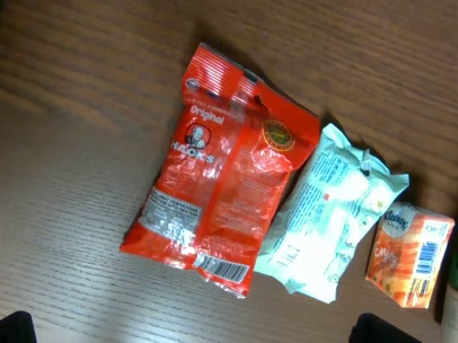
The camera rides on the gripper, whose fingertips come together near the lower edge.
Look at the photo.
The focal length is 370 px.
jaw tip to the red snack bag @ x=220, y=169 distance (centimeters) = 18.1
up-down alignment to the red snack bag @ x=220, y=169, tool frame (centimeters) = 2.3 down
